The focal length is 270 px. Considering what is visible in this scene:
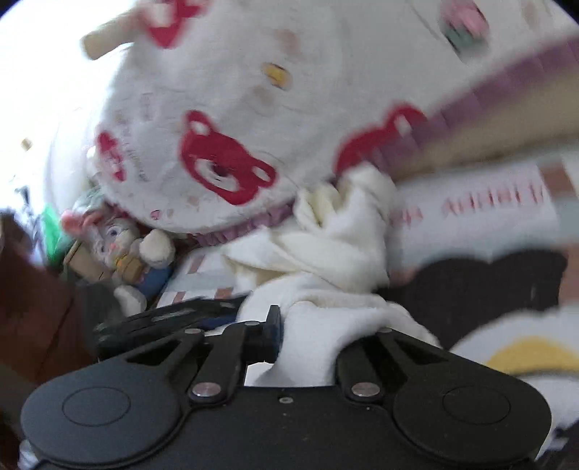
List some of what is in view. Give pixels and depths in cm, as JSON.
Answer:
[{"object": "dark blanket", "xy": [470, 286], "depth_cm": 23.4}, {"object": "plush rabbit", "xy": [123, 250], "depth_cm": 81.1}]

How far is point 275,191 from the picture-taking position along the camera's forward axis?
57.4 cm

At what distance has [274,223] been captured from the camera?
2.048 feet

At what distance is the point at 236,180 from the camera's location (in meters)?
0.593

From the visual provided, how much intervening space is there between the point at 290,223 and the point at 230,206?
0.585ft

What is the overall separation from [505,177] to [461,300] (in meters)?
0.185

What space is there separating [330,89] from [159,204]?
64.0 cm

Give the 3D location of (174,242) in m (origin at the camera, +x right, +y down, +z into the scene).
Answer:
(-0.383, -0.030, 0.863)

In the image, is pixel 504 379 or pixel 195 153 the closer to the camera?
pixel 504 379

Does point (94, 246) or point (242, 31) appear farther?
point (94, 246)

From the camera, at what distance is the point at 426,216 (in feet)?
1.093

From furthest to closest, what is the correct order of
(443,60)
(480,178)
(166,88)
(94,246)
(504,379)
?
(94,246), (166,88), (480,178), (443,60), (504,379)

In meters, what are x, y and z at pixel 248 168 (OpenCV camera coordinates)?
(-0.084, -0.172, 0.549)

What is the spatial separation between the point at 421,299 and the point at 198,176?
0.564m

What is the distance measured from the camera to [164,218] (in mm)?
791

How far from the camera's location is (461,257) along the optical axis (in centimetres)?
26.1

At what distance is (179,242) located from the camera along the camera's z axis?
88.3 cm

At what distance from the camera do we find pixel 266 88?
1.249ft
